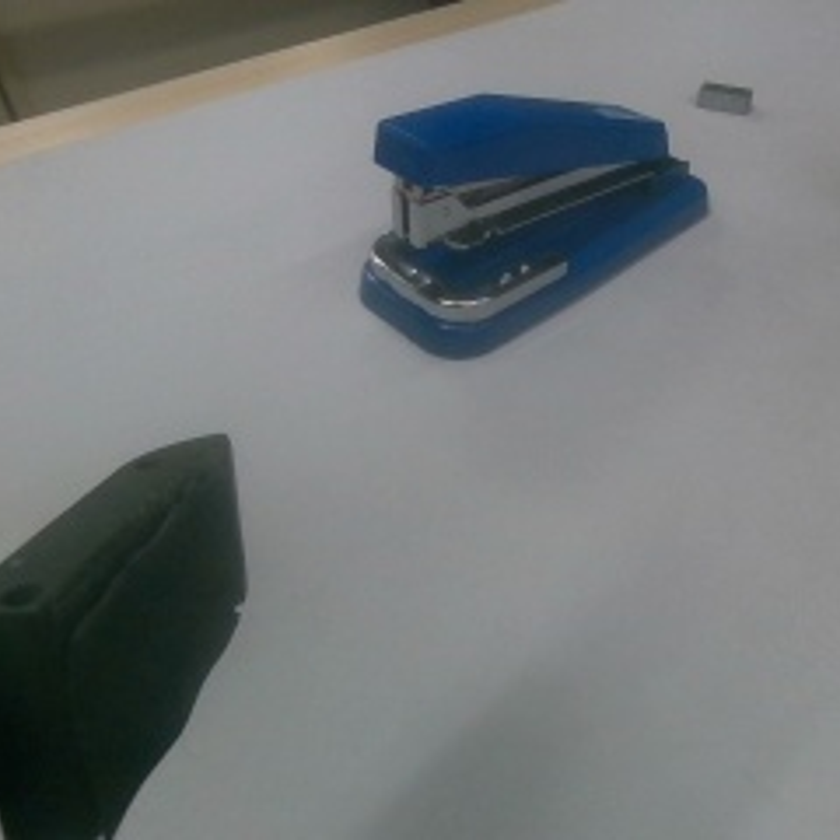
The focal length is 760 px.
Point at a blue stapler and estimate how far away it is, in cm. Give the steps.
Pixel: (544, 187)
Endpoints: (526, 327), (545, 104)
Span in the image = √((545 − 526)² + (327 − 104)²) = 224 px
Physical span ≈ 6.8 cm
Depth = focal length × physical span / span in the image = 760 × 6.8 / 224 = 23.1 cm
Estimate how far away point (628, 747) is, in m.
0.15
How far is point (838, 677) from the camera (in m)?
0.16
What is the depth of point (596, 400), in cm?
21.8
